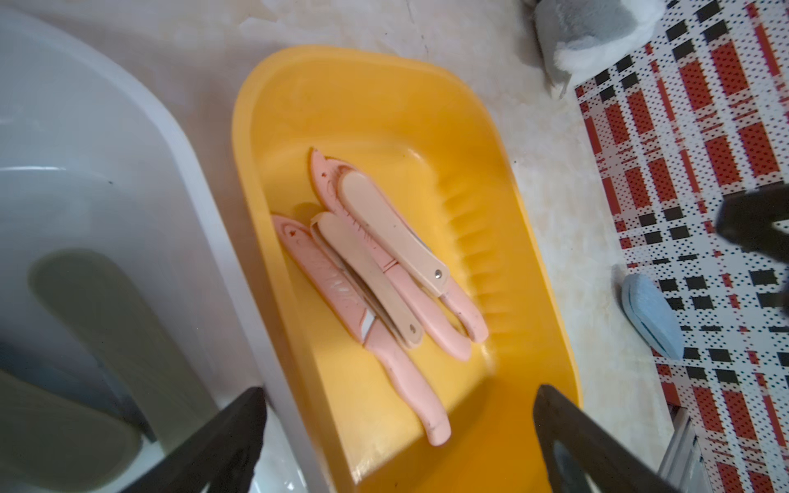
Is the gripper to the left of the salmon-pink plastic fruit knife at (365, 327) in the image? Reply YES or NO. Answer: NO
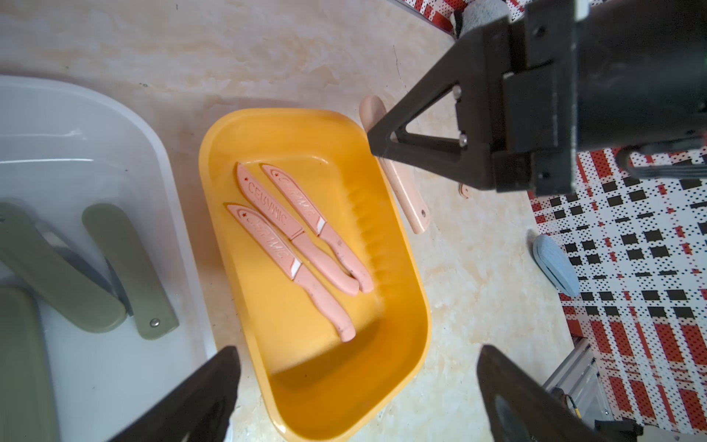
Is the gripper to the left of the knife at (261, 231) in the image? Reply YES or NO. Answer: NO
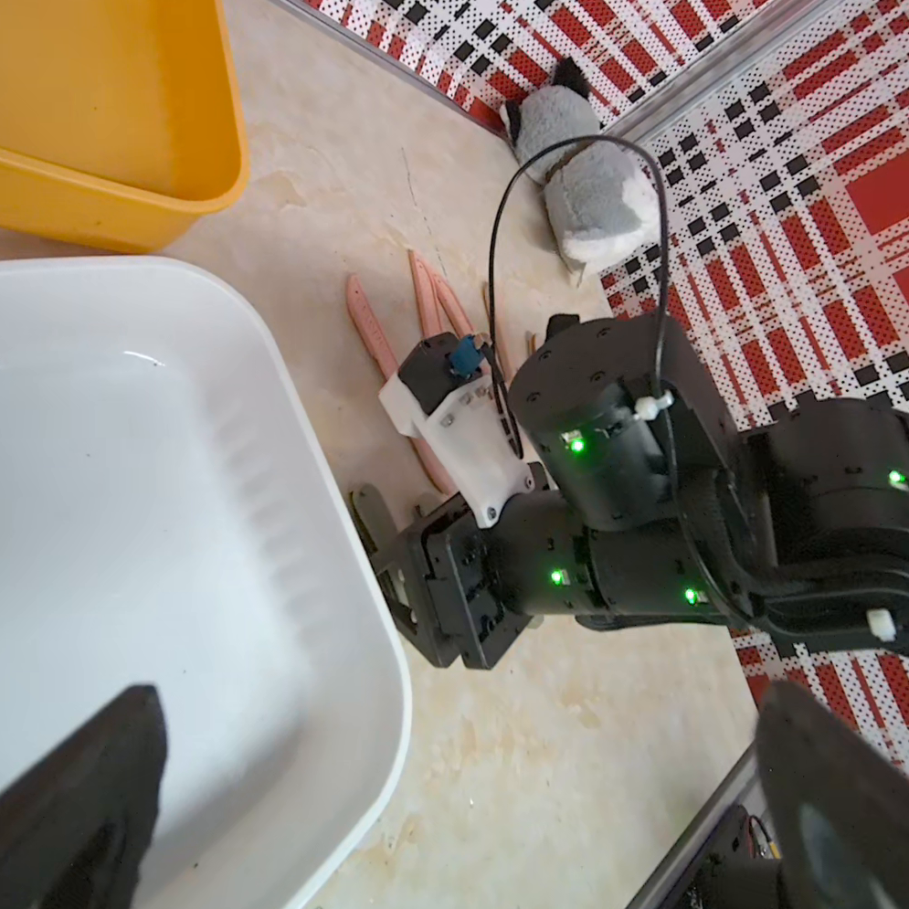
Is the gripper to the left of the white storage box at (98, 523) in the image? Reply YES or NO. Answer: NO
